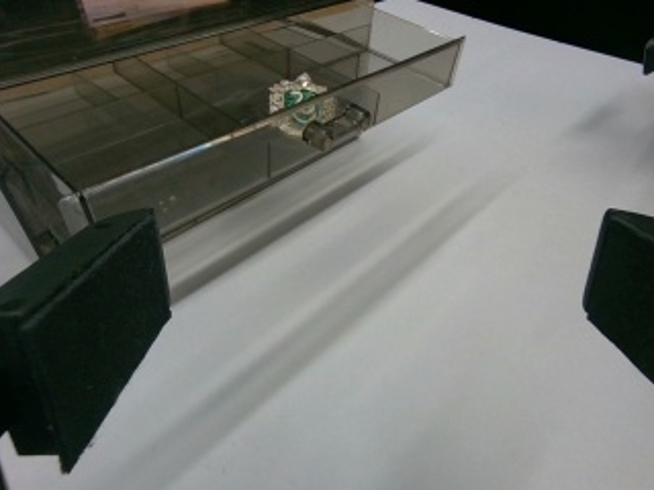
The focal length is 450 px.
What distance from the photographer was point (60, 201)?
136mm

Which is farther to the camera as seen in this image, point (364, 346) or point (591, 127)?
point (591, 127)

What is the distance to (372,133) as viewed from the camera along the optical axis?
1.206 feet

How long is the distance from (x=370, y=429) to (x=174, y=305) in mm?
116

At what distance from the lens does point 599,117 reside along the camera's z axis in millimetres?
408

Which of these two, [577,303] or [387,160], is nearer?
[577,303]

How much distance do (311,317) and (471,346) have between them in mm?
80

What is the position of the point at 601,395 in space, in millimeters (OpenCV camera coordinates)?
(125, 68, 196)

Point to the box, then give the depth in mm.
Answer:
[187,113], 220 mm

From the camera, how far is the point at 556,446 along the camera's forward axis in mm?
179

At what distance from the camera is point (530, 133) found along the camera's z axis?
1.243ft

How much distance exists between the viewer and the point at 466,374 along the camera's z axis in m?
0.203

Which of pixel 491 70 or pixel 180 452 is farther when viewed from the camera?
pixel 491 70

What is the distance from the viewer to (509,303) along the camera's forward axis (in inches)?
9.26

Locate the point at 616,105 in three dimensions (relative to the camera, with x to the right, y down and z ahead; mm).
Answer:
(289, -140, 430)

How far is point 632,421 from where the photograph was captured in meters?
0.187

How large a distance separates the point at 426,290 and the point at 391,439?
86 millimetres

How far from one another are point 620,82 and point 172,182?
20.39 inches
